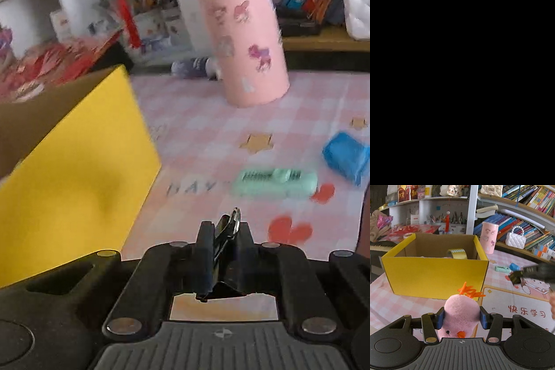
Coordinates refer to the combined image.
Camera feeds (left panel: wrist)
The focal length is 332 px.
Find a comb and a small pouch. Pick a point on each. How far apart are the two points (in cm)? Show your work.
Comb: pixel (274, 183), depth ≈ 26.9 cm
Small pouch: pixel (347, 156), depth ≈ 26.6 cm
Difference across the image ≈ 6.6 cm
Depth difference = 26.9 - 26.6 = 0.3 cm
Distance = √(difference across the image² + depth difference²) = √(6.6² + 0.3²) = 6.6 cm
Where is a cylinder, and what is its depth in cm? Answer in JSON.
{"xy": [242, 36], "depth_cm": 36.5}
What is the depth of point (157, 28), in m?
0.748
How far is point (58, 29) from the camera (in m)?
0.810
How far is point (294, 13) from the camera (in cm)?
49.2
